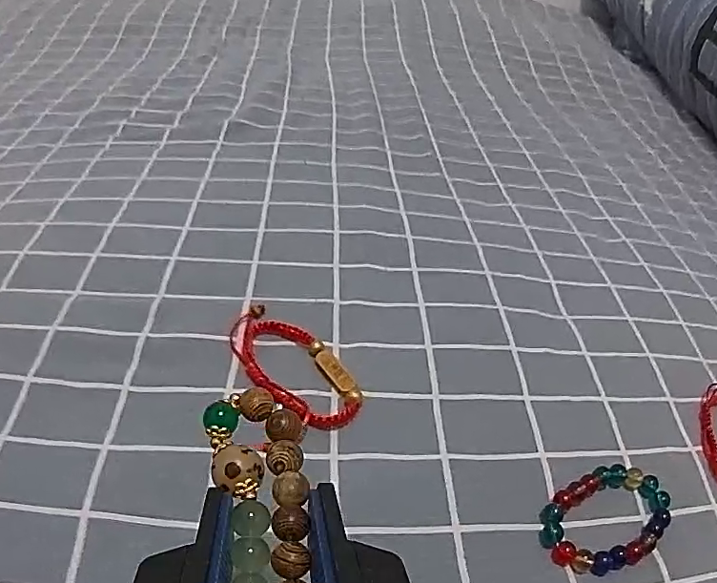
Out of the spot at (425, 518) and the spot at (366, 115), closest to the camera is the spot at (425, 518).
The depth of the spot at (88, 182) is 0.418m.
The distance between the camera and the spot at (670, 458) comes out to 0.272m.
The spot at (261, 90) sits 0.611m from the camera.
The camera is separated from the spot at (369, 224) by 0.413m.
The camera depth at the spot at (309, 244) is 0.382m.
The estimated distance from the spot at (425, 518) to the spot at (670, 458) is 0.148m.
